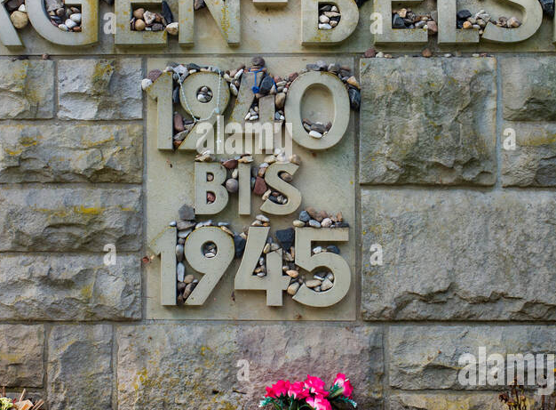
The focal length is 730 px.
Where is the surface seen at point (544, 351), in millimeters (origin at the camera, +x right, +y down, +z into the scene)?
(1387, 764, 3891)

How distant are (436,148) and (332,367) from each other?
128 cm

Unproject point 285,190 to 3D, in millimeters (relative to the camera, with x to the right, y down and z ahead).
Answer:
(37, -75, 3810)

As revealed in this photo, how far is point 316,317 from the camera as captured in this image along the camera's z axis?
3.87 metres

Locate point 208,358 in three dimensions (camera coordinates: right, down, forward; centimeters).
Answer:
(-37, 80, 382)

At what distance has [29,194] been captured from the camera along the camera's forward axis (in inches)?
150

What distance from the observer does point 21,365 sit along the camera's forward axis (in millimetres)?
3814

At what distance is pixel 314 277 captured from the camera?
152 inches

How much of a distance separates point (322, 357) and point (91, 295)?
126 centimetres

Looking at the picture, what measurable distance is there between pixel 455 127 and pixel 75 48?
81.7 inches

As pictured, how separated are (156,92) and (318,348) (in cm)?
159

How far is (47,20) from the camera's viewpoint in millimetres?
3808

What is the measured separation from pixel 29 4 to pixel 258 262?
6.06ft

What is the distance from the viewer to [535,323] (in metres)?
3.91

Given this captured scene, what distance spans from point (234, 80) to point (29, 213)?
51.1 inches

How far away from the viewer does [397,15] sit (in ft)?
12.8

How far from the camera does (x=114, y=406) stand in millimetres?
3823

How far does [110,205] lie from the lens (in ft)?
12.5
